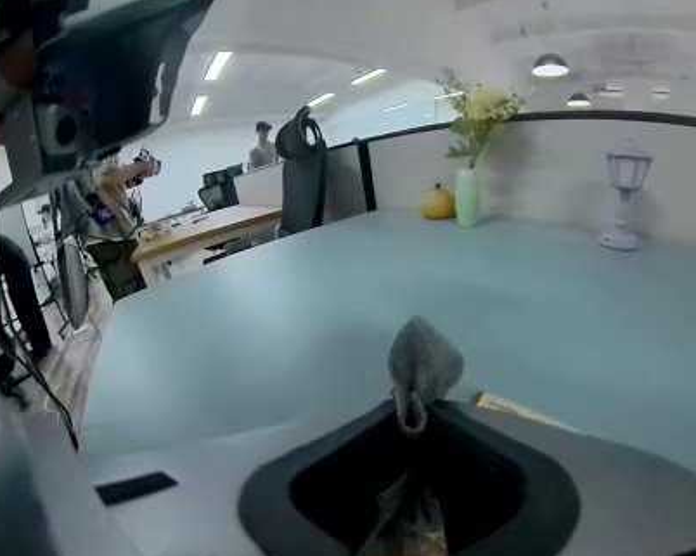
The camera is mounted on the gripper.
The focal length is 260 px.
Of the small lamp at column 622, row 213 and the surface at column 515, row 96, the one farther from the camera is the surface at column 515, row 96.
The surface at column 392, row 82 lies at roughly 4.46m from the camera.
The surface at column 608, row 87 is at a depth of 2.73m.
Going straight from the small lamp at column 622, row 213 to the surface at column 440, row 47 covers 4.15m.
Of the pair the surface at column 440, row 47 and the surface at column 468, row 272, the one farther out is the surface at column 440, row 47.
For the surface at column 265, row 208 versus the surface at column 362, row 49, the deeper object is the surface at column 362, row 49.
